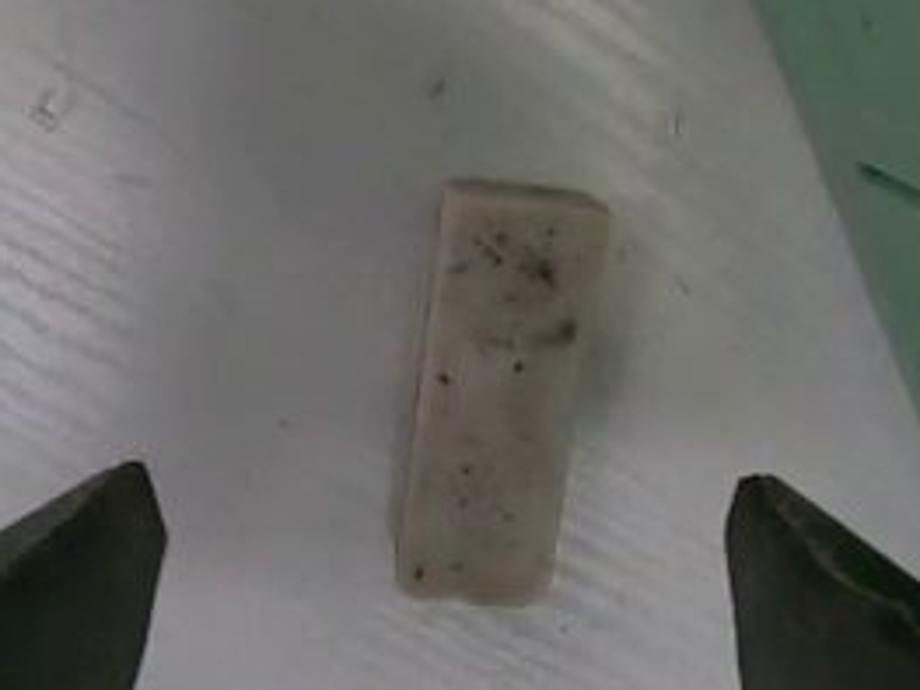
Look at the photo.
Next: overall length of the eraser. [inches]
2.2

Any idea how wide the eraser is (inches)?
0.8

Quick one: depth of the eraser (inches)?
6.8

